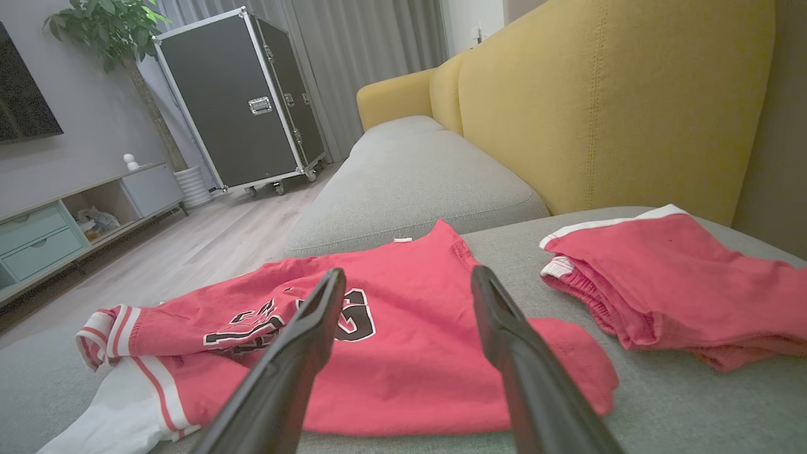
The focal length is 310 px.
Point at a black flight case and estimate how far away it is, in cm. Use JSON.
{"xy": [239, 101], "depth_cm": 229.9}
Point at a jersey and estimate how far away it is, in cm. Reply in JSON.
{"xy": [391, 354], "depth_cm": 21.5}
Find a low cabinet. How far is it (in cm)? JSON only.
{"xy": [56, 221], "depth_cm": 169.5}
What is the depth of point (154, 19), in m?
2.50
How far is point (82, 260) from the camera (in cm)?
217.5
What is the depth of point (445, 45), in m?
3.16
